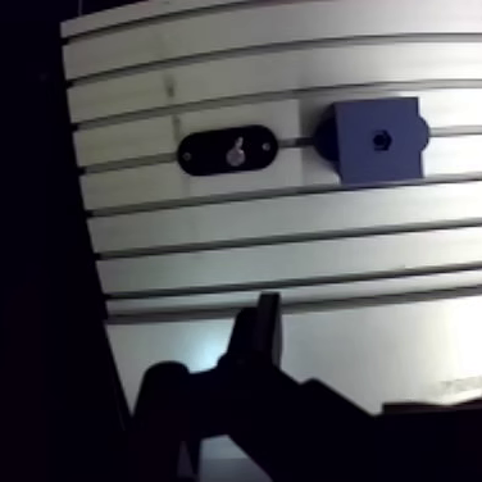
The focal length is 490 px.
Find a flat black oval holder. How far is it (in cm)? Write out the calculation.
Location: (200, 155)
Edges: (176, 157), (279, 144)
Size in pixels = √((279 − 176)² + (157 − 144)²) = 104 px
Actual size ≈ 10.7 cm
Depth = focal length × actual size / size in pixels = 490 × 10.7 / 104 = 50.4 cm
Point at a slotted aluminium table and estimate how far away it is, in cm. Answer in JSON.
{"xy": [415, 244], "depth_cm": 52.4}
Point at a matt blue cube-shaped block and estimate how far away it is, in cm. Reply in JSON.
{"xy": [380, 140], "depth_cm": 43.4}
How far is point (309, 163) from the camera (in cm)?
50.0
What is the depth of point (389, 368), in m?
0.56
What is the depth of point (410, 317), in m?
0.54
